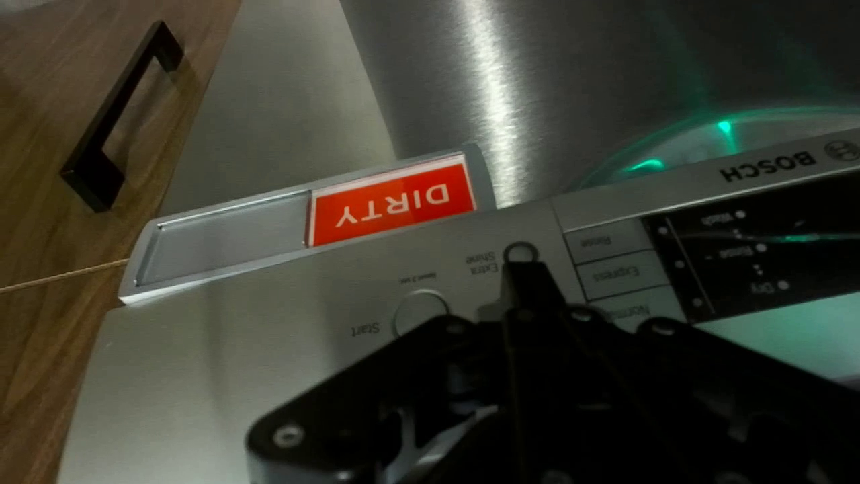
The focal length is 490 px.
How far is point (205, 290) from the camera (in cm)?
21.5
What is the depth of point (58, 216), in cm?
32.8
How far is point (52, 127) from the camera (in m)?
0.422
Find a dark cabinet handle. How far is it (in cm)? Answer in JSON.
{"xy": [94, 177], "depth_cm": 31.3}
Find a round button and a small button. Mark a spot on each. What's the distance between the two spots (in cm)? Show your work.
Round button: at (422, 304), depth ≈ 18.6 cm
Small button: at (628, 273), depth ≈ 17.6 cm
Gap in the image plane ≈ 7.5 cm
Depth gap = 18.6 − 17.6 = 1.0 cm
Total distance = √(gap in the image plane² + depth gap²) = √(7.5² + 1.0²) = 7.6 cm
